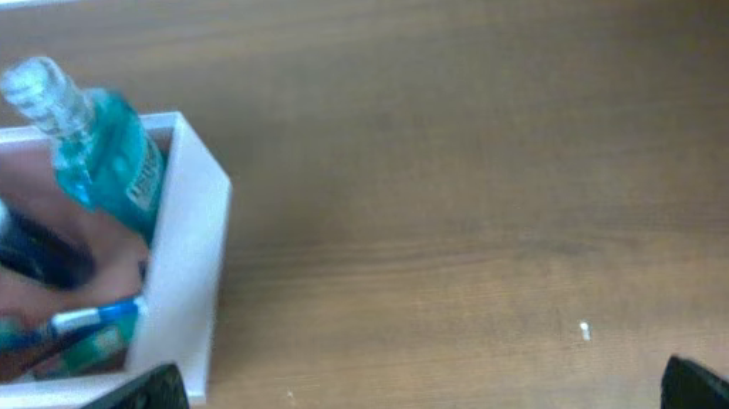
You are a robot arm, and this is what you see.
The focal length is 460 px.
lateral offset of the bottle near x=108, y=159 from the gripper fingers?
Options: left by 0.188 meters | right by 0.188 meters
left by 0.188 meters
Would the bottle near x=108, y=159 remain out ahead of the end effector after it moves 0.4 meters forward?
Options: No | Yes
No
